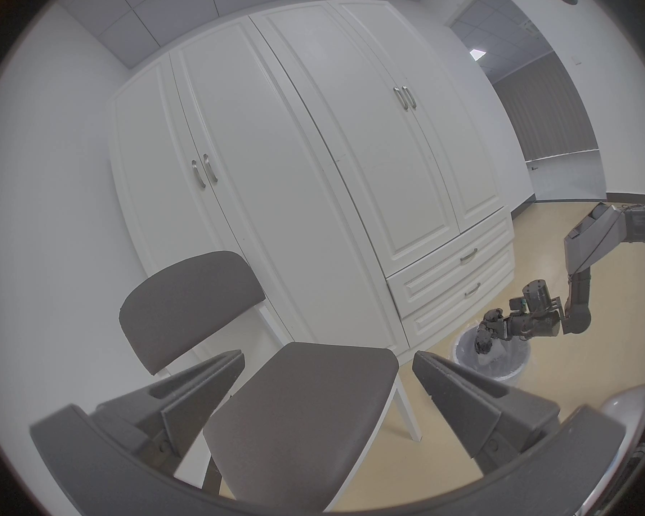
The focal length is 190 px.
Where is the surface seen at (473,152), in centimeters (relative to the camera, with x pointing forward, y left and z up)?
(63.3, -68.2, 48.8)

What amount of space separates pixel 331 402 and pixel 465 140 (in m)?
1.063

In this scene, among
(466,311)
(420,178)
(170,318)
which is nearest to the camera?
(170,318)

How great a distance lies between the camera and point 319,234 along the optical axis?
1.986 feet

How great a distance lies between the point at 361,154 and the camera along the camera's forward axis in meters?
0.583

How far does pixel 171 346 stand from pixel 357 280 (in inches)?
22.89

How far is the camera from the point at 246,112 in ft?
1.683

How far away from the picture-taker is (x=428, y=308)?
0.702 m

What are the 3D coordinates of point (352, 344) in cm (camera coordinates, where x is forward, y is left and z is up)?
(68.2, -11.7, -33.8)

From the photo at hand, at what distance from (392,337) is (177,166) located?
3.390 ft

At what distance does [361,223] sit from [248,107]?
563 mm

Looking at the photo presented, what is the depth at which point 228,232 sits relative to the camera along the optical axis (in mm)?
567

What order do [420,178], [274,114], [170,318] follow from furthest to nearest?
[420,178]
[274,114]
[170,318]

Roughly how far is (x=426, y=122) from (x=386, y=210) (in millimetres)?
431

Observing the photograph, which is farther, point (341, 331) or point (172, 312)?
point (341, 331)

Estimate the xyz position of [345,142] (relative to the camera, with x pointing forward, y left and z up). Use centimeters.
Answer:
(57.2, -7.8, 39.1)

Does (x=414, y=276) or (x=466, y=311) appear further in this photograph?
(x=466, y=311)

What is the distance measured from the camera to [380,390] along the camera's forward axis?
26.7cm

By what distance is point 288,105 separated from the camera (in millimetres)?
528

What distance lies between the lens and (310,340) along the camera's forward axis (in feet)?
2.150

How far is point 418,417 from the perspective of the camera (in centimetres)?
47.9

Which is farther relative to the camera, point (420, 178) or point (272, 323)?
point (420, 178)

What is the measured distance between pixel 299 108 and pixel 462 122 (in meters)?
0.725
